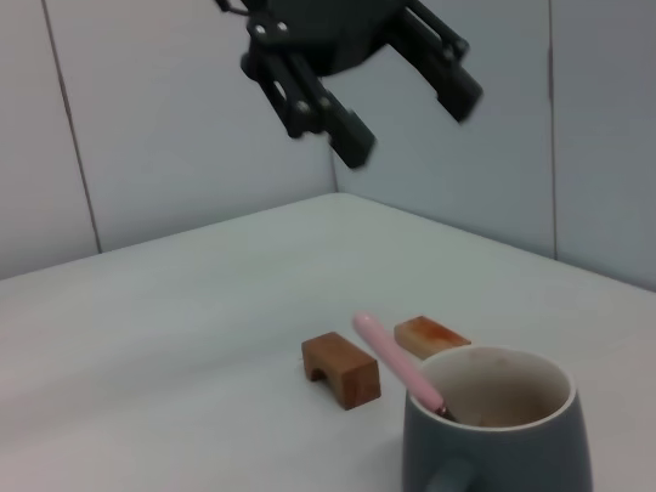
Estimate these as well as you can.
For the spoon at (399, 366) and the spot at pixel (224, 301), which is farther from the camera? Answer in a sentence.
It would be the spot at pixel (224, 301).

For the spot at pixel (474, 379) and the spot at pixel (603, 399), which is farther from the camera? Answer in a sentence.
It would be the spot at pixel (603, 399).

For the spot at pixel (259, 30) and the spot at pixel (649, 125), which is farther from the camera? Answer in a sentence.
It would be the spot at pixel (649, 125).

